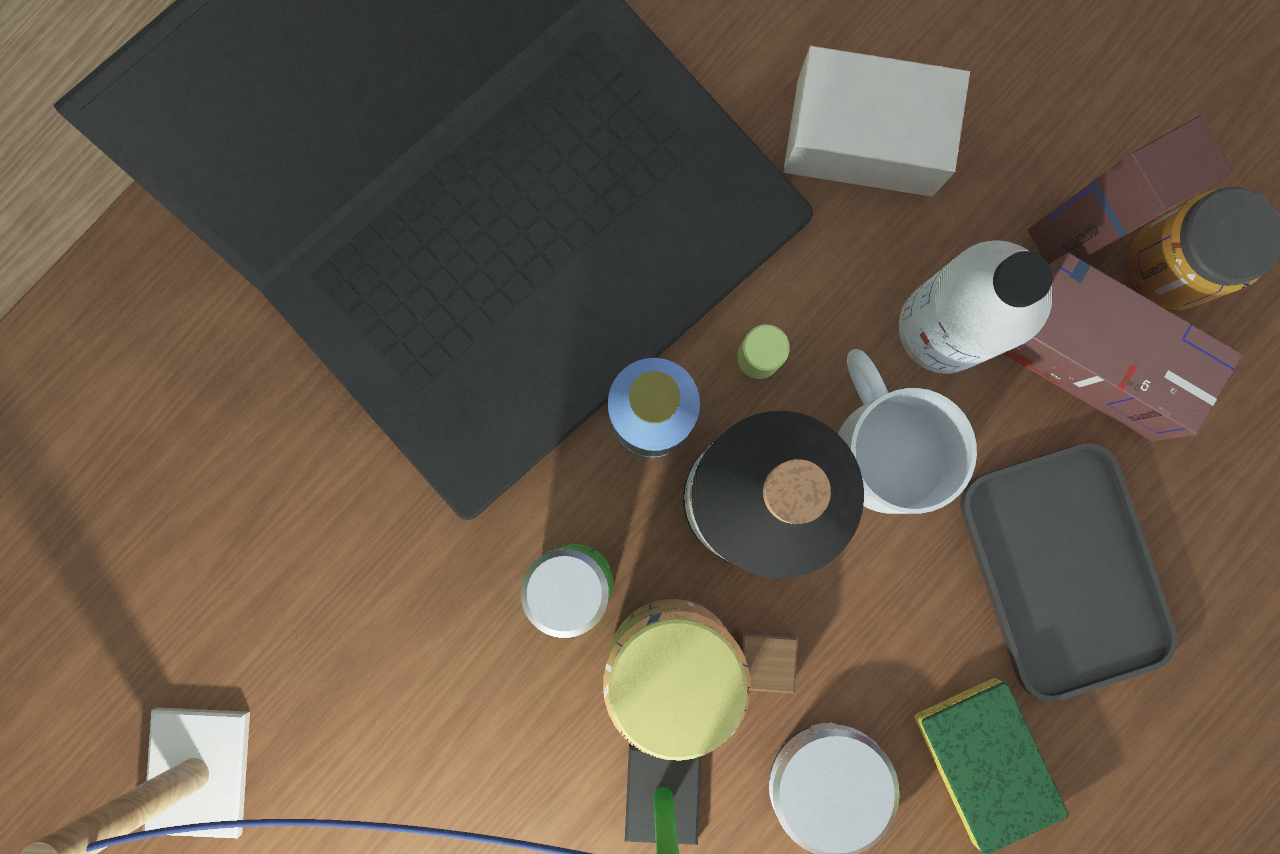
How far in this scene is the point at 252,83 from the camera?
0.801 m

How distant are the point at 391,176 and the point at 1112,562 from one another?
574 mm

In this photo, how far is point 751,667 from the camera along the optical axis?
86.8 centimetres

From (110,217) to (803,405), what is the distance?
51.2cm

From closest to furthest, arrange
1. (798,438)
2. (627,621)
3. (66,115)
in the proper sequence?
(798,438), (66,115), (627,621)

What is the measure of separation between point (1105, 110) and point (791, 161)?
0.775ft

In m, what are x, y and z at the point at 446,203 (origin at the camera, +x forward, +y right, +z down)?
(0.914, -0.136, -0.158)

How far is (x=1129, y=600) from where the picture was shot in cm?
90.4

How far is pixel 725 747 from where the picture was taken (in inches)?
35.47

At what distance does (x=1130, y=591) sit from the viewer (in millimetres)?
905

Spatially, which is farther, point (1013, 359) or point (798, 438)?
point (1013, 359)

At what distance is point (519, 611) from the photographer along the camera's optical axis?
90.7cm

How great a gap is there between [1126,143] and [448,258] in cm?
49.1

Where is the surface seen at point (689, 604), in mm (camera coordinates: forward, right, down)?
(864, 33, 118)

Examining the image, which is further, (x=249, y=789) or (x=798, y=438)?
(x=249, y=789)

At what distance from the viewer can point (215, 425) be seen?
0.916m

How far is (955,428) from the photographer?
0.868m
